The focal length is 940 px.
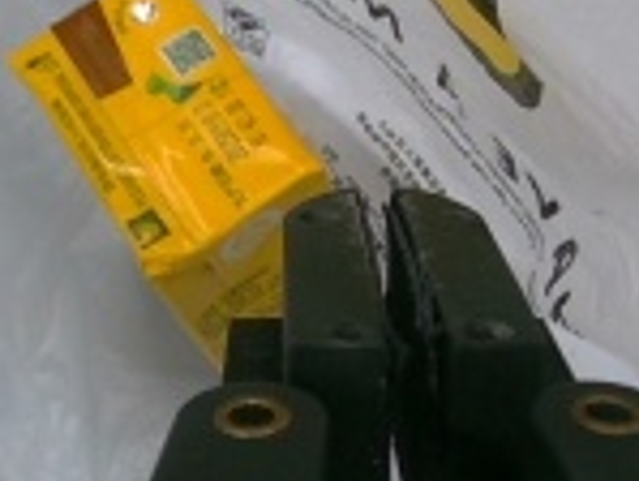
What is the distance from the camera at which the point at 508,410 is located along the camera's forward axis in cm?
7.8

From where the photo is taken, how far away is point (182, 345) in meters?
0.281

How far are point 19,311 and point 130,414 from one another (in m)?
0.051

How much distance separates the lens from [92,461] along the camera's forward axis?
0.882 ft

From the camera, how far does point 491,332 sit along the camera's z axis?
0.079 meters

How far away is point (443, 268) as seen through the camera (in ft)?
0.296

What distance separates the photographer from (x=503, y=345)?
77 millimetres

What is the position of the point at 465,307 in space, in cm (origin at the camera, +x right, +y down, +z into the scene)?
(1.3, 0.6, 8.3)

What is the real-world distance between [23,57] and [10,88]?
0.456 feet

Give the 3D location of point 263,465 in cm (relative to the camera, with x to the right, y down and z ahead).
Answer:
(-0.4, 1.6, 6.6)

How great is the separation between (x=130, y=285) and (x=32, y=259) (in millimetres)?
35

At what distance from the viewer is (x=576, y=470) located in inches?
2.60

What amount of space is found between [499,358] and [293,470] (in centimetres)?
2.1

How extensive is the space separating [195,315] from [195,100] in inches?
1.76

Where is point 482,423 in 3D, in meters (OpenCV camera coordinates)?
(0.014, 0.015, 0.078)

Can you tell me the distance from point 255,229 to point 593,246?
0.136 m

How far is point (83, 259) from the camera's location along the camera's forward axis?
296mm

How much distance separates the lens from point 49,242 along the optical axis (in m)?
0.300
